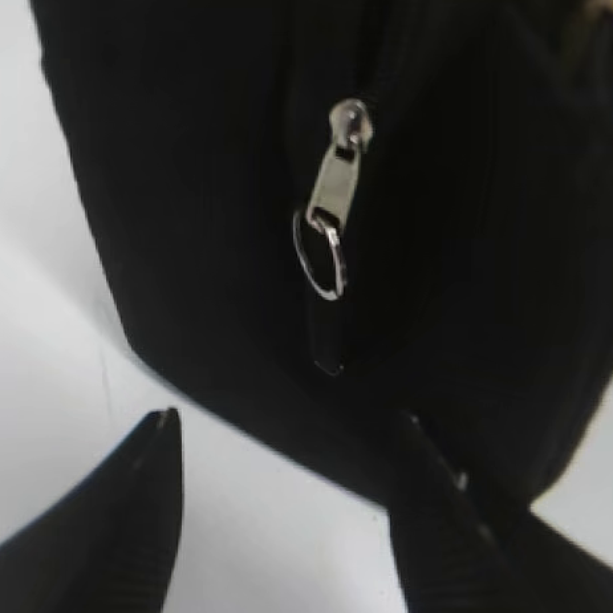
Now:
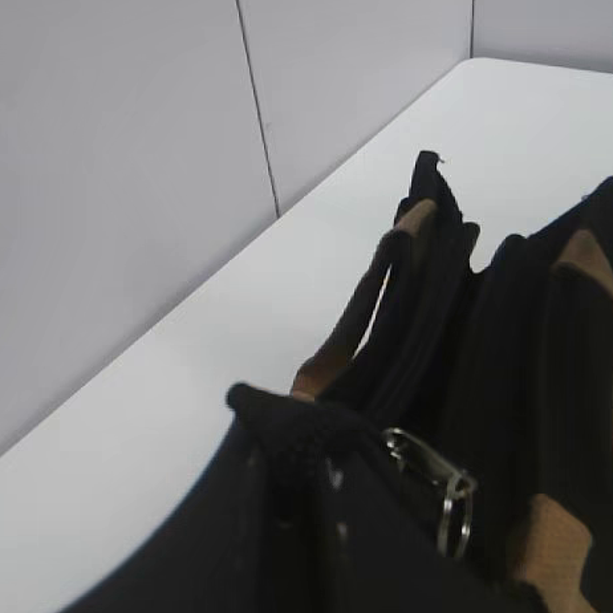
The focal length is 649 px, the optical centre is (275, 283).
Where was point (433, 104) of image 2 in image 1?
out of view
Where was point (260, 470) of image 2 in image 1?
on the gripper
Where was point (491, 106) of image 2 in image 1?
out of view
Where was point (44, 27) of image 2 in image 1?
out of view
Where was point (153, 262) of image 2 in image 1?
out of view
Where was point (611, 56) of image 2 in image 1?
out of view
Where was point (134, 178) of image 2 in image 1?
out of view
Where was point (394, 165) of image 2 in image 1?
out of view
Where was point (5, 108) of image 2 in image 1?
out of view
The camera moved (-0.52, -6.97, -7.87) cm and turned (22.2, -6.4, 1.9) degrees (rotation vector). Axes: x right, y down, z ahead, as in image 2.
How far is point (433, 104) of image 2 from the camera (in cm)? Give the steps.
Same point in image 1: out of view, so can't triangulate
Depth ≈ 64.5 cm
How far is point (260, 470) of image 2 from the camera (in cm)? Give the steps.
Same point in image 1: it moves with the camera, so can't triangulate
Depth ≈ 9.3 cm
